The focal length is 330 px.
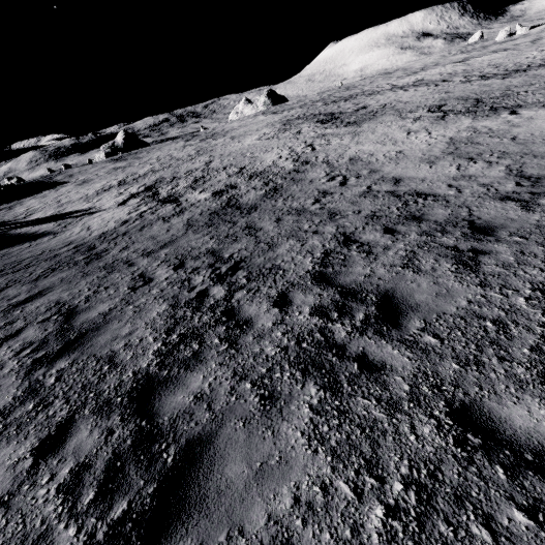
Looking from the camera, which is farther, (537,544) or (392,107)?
(392,107)

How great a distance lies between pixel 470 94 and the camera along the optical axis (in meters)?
28.1

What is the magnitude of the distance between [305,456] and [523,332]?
135 inches

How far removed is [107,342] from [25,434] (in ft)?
6.74

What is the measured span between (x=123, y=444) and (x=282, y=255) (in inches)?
229

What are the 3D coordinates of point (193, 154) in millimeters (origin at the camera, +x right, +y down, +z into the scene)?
(-9614, -14228, 39699)

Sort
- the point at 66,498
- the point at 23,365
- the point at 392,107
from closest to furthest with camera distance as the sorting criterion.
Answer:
the point at 66,498
the point at 23,365
the point at 392,107

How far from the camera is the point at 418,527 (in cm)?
266

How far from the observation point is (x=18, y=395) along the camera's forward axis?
15.9 feet

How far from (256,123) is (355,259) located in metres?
57.2

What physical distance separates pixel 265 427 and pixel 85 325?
16.3ft

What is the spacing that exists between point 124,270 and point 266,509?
850cm

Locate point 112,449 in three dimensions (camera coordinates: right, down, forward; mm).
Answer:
(-1874, 2057, 3698)

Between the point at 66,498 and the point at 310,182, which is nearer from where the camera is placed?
the point at 66,498

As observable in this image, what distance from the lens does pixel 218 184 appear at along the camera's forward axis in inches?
814

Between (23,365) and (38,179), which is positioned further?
(38,179)

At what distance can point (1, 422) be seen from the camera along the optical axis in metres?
4.33

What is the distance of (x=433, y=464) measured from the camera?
3.12m

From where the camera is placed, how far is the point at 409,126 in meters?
22.4

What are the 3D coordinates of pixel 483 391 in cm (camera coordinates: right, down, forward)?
(234, 133, 384)

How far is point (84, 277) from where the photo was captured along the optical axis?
9.73m

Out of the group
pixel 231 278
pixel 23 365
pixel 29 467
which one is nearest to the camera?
pixel 29 467

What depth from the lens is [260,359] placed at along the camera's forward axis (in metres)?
4.90
